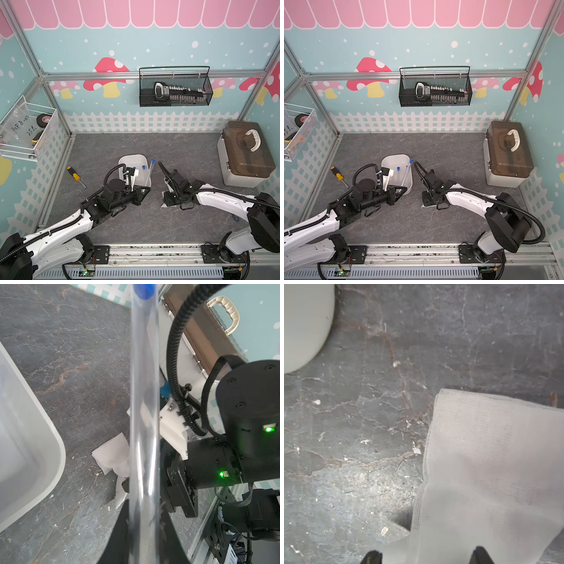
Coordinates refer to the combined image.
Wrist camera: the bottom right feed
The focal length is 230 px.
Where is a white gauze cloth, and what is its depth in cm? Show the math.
Position in the image: (501, 466)
Endpoints: (421, 483), (561, 531)
Size in the image = sqrt((561 - 421)**2 + (531 - 483)**2) = 148 px
Actual size ~ 7.9 cm
Distance from the camera = focal length * actual size / size in the image = 230 * 7.9 / 148 = 12.3 cm
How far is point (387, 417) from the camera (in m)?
0.140
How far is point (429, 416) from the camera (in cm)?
13.4
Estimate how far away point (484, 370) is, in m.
0.123
